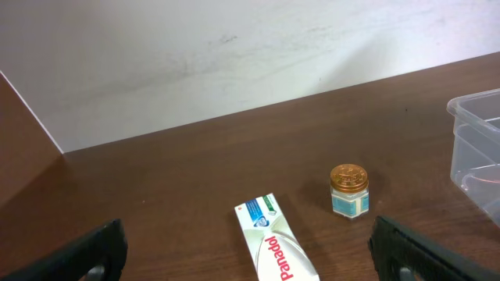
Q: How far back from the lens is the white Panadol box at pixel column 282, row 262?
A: 23.4 cm
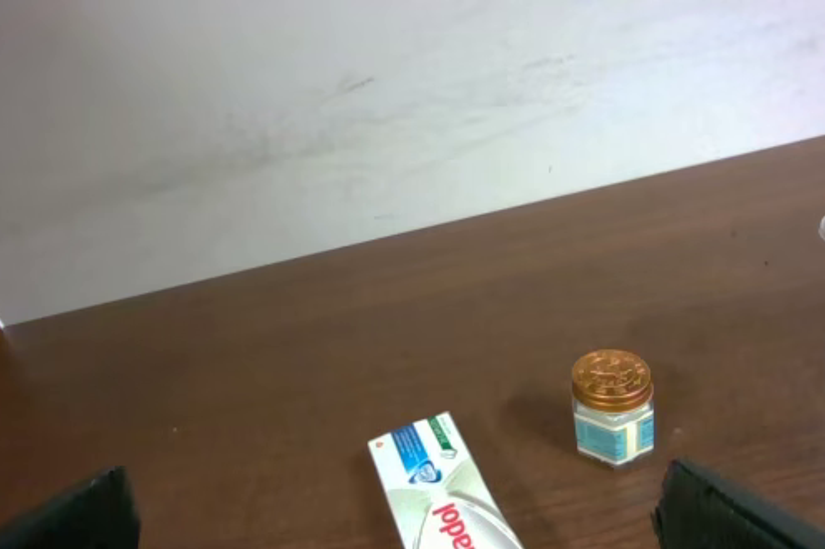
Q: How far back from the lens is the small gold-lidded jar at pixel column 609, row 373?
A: 27.7 cm
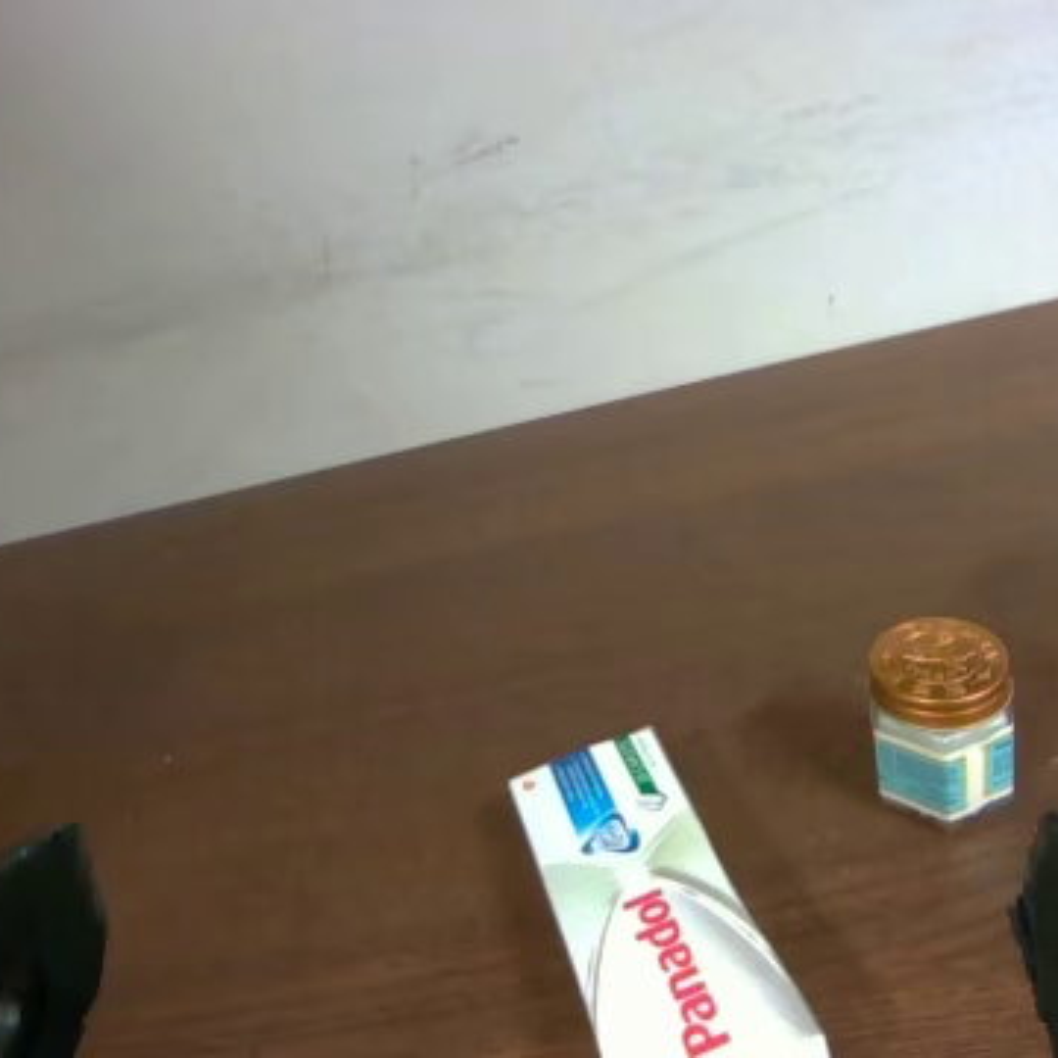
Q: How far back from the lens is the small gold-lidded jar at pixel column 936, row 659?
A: 27.7 cm
